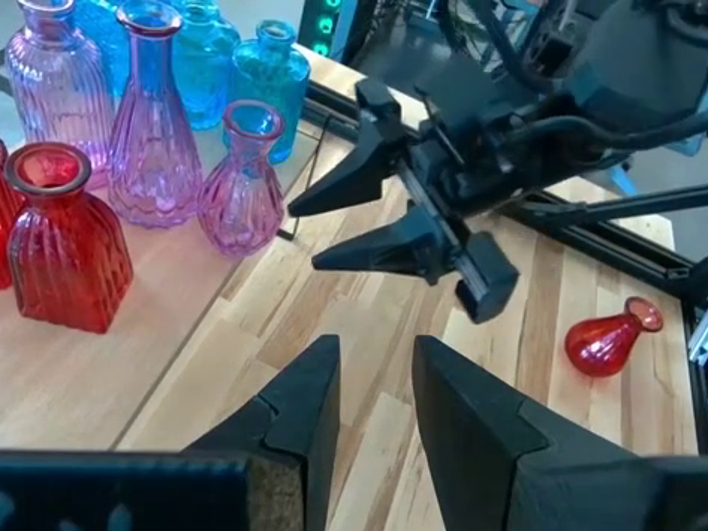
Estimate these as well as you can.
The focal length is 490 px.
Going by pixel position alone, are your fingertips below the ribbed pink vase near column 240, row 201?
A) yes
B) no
A
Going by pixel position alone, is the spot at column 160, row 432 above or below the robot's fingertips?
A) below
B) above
A
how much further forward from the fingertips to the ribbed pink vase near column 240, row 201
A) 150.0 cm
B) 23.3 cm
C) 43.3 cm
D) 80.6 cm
B
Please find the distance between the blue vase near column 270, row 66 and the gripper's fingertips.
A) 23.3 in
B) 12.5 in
B
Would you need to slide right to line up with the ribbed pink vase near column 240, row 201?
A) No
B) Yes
A
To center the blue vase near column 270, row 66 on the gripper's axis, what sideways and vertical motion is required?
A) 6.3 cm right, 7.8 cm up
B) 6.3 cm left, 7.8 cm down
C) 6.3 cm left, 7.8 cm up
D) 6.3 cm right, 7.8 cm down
C
